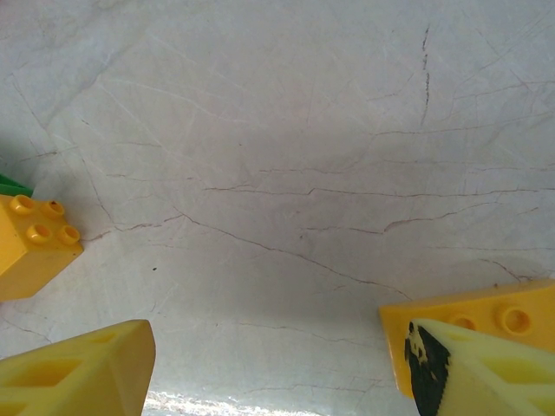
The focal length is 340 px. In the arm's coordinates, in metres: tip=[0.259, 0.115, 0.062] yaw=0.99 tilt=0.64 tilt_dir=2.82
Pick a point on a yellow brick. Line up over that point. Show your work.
Yellow brick: pixel (39, 243)
Spot straight below the gripper: (301, 311)
Gap right in the image ≈ -0.109 m
Gap up in the image ≈ 0.029 m
Image right, in the arm's axes = (cos(yaw), sin(yaw)) = (cos(0.99), sin(0.99)) = (0.549, 0.836)
Image up, in the arm's axes = (-sin(yaw), cos(yaw)) = (-0.836, 0.549)
Move = gap right × image right + gap up × image up = -0.109 × (0.549, 0.836) + 0.029 × (-0.836, 0.549) = (-0.084, -0.075) m
New position = tip + move = (0.259, 0.115) + (-0.084, -0.075) = (0.175, 0.040) m
Distance to move = √((-0.084)² + (-0.075)²) = 0.113 m
Lined up before the move (within 0.02 m)? 0.113 ≥ 0.02, so no
